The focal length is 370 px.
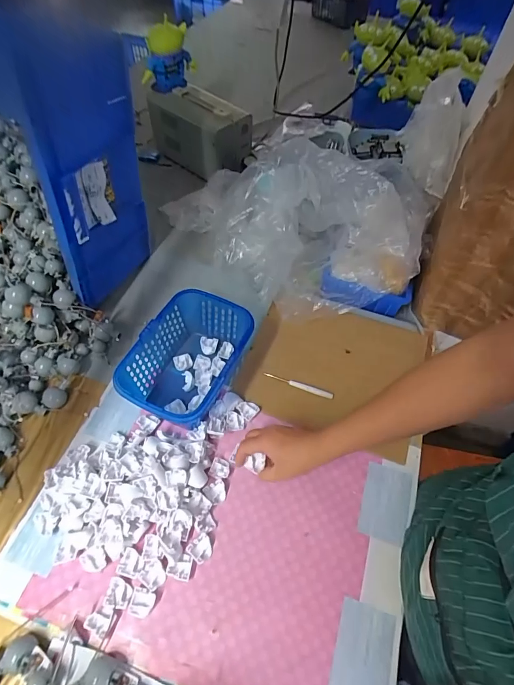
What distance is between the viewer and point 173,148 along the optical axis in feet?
3.173

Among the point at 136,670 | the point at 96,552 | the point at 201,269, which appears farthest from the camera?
the point at 201,269

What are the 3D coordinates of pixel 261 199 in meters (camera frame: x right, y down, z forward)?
(0.009, -0.291, 0.760)

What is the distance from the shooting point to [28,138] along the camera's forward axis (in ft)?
1.595

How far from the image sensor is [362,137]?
888 mm

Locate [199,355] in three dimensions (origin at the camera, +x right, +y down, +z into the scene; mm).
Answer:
(-106, 24, 696)

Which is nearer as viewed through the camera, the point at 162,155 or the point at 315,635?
the point at 315,635

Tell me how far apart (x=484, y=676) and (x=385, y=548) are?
0.722ft

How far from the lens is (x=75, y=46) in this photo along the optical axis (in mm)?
495

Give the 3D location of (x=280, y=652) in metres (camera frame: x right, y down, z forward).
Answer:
(0.030, 0.393, 0.473)

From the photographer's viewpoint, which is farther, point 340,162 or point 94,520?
point 340,162

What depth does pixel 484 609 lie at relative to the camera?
1.055 ft

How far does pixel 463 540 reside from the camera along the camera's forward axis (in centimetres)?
37.1

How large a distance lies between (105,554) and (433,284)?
69.6 centimetres

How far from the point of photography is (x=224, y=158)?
92.0cm

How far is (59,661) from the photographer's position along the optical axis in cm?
45.2

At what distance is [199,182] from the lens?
101.6 centimetres

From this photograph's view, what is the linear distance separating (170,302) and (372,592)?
530 mm

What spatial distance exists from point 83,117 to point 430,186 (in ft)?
2.198

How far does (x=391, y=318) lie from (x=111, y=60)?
0.648m

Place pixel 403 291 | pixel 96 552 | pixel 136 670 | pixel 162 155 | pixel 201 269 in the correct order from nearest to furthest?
pixel 136 670 → pixel 96 552 → pixel 403 291 → pixel 201 269 → pixel 162 155

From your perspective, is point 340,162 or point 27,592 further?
point 340,162

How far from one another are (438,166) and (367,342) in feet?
1.320
